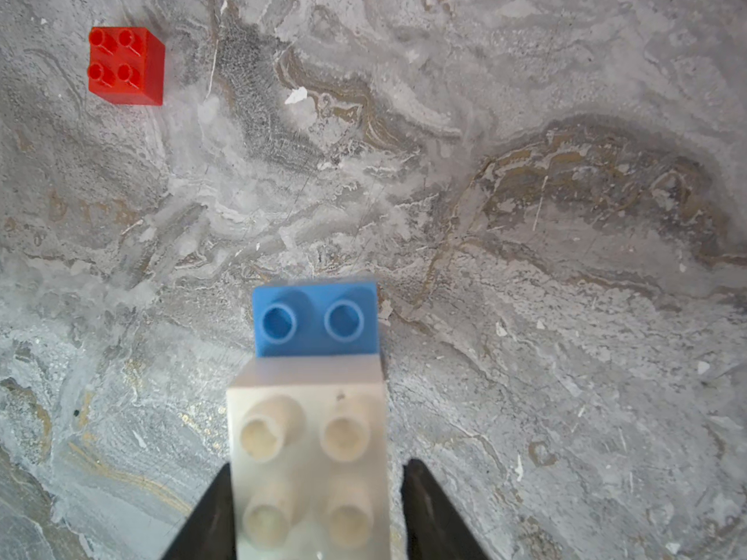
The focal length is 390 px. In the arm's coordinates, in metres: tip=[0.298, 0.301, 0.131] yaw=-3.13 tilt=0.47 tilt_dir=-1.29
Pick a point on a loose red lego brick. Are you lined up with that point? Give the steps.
Loose red lego brick: at (125, 66)
Going straight down, the gripper lands at: (328, 485)
Error right in the image ≈ -0.120 m
Error up in the image ≈ 0.144 m
Image right, in the arm's axes = (cos(yaw), sin(yaw)) = (cos(-3.13), sin(-3.13)) = (-1.000, -0.012)
Image up, in the arm's axes = (-sin(yaw), cos(yaw)) = (0.012, -1.000)
Move = error right × image right + error up × image up = -0.120 × (-1.000, -0.012) + 0.144 × (0.012, -1.000) = (0.122, -0.143) m
Goal = tip + move = (0.298, 0.301) + (0.122, -0.143) = (0.420, 0.158) m
Distance to move = √(0.122² + (-0.143)²) = 0.188 m
Lined up (within 0.02 m)? 0.188 ≥ 0.02, so no
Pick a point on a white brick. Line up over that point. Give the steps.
White brick: at (314, 482)
Going straight down, the gripper lands at: (328, 485)
Error right in the image ≈ -0.001 m
Error up in the image ≈ 0.011 m
Image right, in the arm's axes = (cos(yaw), sin(yaw)) = (cos(-3.13), sin(-3.13)) = (-1.000, -0.012)
Image up, in the arm's axes = (-sin(yaw), cos(yaw)) = (0.012, -1.000)
Move = error right × image right + error up × image up = -0.001 × (-1.000, -0.012) + 0.011 × (0.012, -1.000) = (0.001, -0.011) m
Goal = tip + move = (0.298, 0.301) + (0.001, -0.011) = (0.299, 0.290) m
Distance to move = √(0.001² + (-0.011)²) = 0.011 m
Lined up before the move (within 0.02 m)? 0.011 < 0.02, so yes
